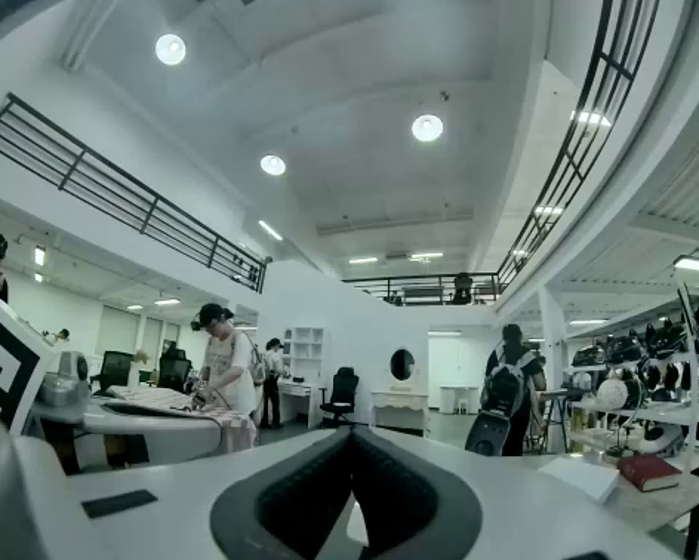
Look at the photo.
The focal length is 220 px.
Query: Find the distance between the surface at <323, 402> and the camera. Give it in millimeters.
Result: Approximately 3610 millimeters
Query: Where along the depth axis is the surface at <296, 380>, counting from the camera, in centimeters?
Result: Approximately 417.3 centimeters
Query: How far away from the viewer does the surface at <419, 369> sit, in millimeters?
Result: Approximately 3668 millimeters
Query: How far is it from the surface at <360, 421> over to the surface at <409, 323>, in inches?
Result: Approximately 80.7 inches
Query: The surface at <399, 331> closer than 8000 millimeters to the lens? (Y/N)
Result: Y
